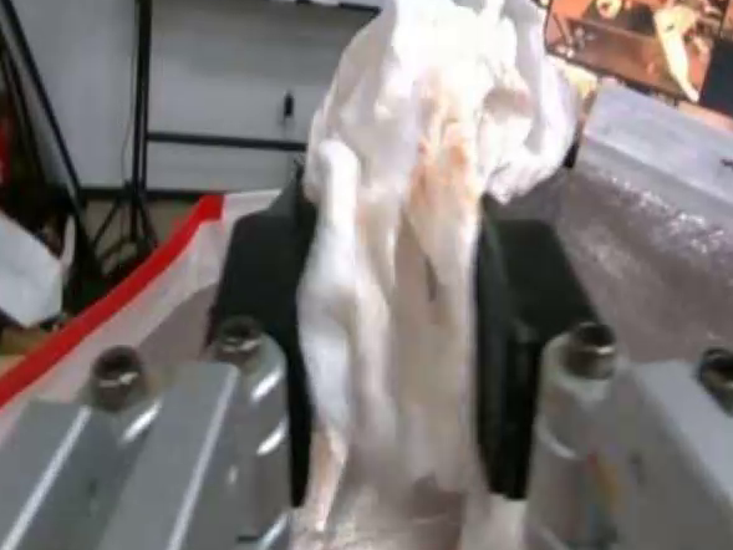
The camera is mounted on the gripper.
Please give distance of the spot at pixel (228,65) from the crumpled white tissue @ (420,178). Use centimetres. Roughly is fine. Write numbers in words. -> Two hundred ninety-two centimetres.
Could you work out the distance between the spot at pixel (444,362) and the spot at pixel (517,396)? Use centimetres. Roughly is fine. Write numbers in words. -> Two centimetres.
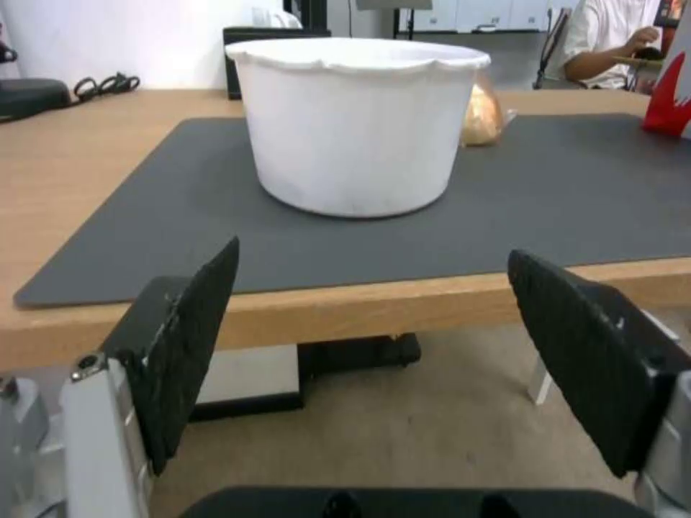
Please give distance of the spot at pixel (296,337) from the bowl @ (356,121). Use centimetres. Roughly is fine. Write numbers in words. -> Thirteen centimetres.
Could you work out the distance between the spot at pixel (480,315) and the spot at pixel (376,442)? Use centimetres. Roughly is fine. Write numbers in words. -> Ninety-one centimetres.
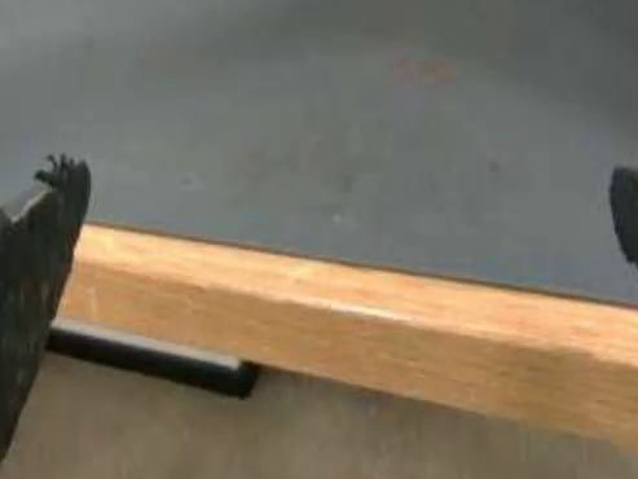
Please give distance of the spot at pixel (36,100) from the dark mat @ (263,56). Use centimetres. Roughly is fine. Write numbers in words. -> Thirteen centimetres.
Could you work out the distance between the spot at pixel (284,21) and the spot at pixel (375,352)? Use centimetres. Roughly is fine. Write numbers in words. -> Twenty-one centimetres.
